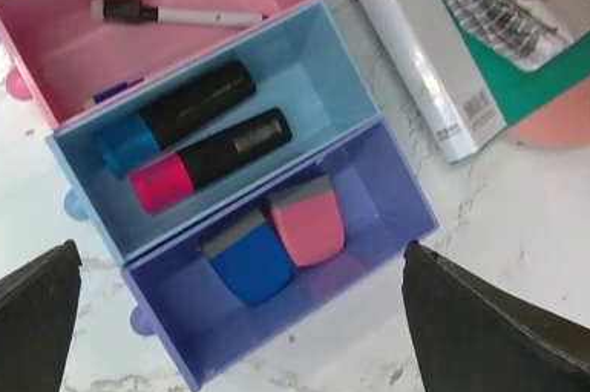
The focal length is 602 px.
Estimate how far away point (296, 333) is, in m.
0.397
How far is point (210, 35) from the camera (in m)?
0.388
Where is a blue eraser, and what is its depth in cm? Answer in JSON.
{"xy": [247, 258], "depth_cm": 36.6}
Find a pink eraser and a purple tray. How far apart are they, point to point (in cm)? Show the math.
Pink eraser: at (306, 225), depth ≈ 37.5 cm
Purple tray: at (190, 318), depth ≈ 38.0 cm
Offset in the image plane ≈ 9.4 cm
Depth offset = 38.0 − 37.5 = 0.5 cm
Distance = √(offset in the image plane² + depth offset²) = √(9.4² + 0.5²) = 9.4 cm
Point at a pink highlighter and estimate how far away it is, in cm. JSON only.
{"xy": [212, 156], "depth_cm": 36.9}
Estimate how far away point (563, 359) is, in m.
0.079
